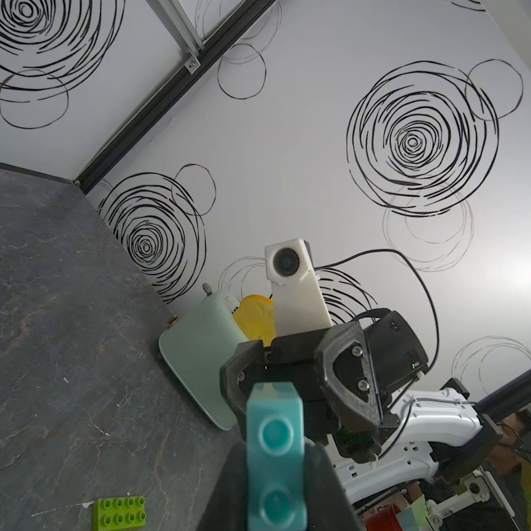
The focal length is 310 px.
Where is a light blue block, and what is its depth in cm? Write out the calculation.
Position in the image: (277, 506)
Edges: (247, 459), (303, 458)
Span in pixels = √((303 - 247)² + (459 - 458)²) = 56 px
Actual span ≈ 1.3 cm
Depth = focal length × actual span / span in pixels = 310 × 1.3 / 56 = 7.2 cm
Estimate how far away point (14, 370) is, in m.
0.377
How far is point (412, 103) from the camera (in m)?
0.699
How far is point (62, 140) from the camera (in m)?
0.669
